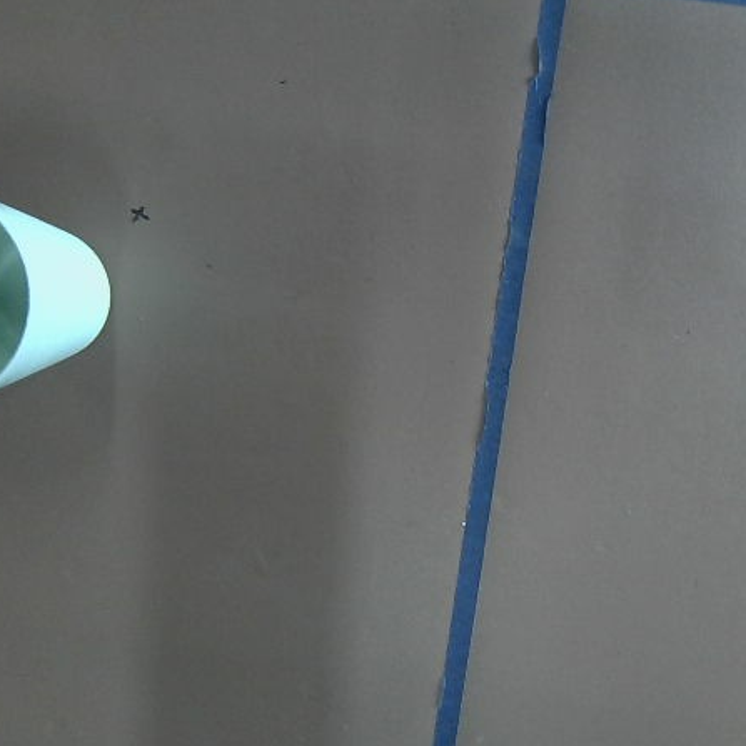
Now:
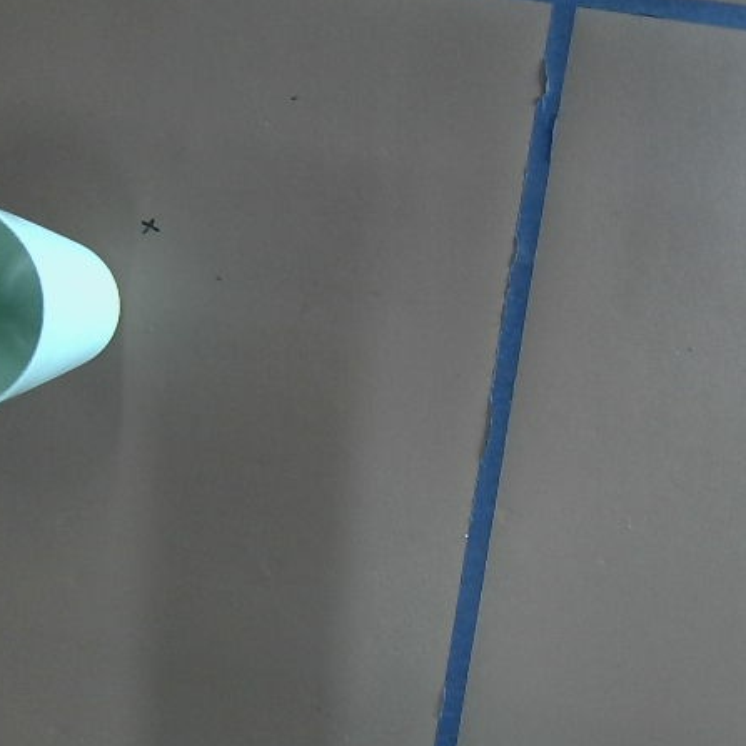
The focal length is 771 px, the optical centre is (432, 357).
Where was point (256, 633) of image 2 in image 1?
[253, 623]
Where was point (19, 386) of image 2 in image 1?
[7, 375]
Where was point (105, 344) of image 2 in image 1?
[97, 334]
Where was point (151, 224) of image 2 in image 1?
[140, 212]
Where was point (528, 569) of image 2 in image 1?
[526, 556]
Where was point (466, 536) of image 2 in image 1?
[463, 523]
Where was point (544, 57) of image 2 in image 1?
[537, 36]
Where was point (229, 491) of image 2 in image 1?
[223, 481]
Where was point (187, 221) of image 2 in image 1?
[177, 208]
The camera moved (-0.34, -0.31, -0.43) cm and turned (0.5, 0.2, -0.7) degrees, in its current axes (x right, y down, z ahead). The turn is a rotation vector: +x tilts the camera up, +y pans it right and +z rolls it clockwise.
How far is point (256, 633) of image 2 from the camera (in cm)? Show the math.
Match in image 1: (253, 623)
Lens distortion: small
Corrected for the turn = (253, 623) rotated by (-0.5, -0.2, 0.7) degrees = (246, 629)
Disparity in x = 246 - 256 = -10 px
Pixels from centre = 246 - 432 = -186 px
Depth = (focal length · move right - pixels from centre · move ahead) / disparity = (771 · (-0.34) - (-186) · (-0.43)) / (-10) = (-262.14 - 79.98) / (-10) = -342.12 / (-10) = 34.2 cm
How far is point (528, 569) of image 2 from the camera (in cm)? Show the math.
Match in image 1: (526, 556)
Lens distortion: small
Corrected for the turn = (526, 556) rotated by (-0.5, -0.2, 0.7) degrees = (521, 564)
Disparity in x = 521 - 528 = -7 px, too small to triangulate
Depth ≈ 34.6 cm
